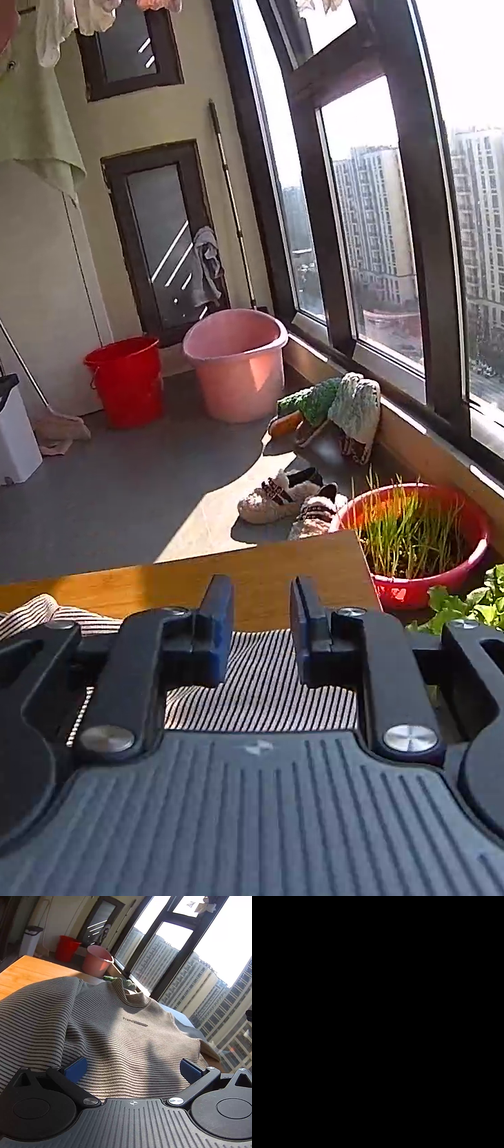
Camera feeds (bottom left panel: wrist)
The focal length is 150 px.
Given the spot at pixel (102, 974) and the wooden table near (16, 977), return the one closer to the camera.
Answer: wooden table near (16, 977)
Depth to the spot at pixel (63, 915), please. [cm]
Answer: 148.6
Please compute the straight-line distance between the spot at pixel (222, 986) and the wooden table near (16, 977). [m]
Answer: 1.211
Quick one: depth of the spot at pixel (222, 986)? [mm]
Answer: 923
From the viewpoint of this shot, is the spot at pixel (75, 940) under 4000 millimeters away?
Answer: yes
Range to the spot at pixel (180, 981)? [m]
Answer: 1.250
